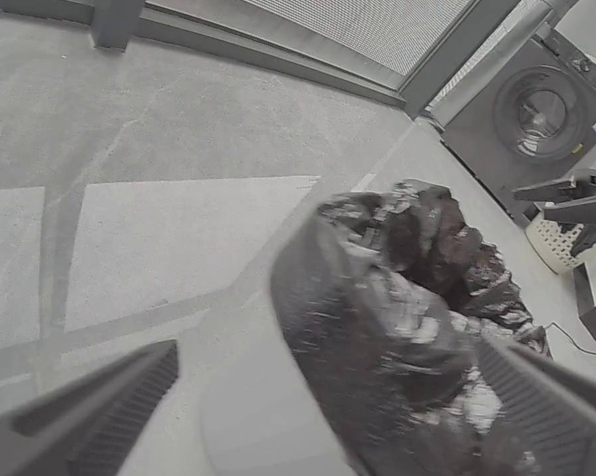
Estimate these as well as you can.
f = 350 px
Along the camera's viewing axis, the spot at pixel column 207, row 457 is 299 mm out.
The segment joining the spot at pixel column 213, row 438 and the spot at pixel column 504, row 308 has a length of 288 mm.
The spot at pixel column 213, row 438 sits 309 mm from the camera.
